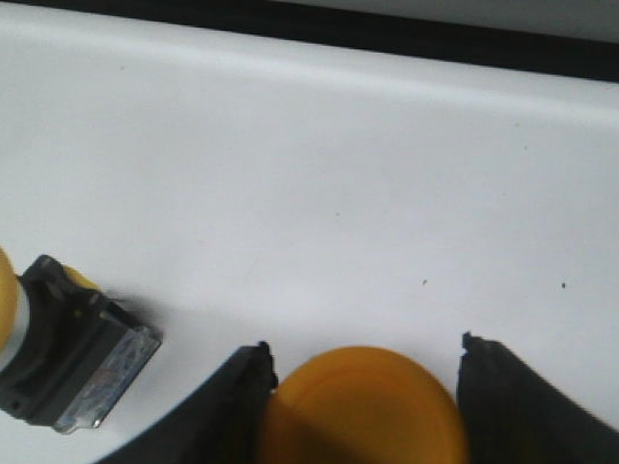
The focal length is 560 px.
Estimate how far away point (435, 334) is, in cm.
18.0
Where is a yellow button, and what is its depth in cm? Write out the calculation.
Pixel: (364, 445)
Opposite edges: (258, 455), (466, 440)
Span in the image = √((466 - 258)² + (455 - 440)²) = 209 px
True span ≈ 3.7 cm
Distance from the camera = focal length × true span / span in the image = 560 × 3.7 / 209 = 9.9 cm
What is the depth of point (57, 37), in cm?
22.9
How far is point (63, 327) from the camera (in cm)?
14.5
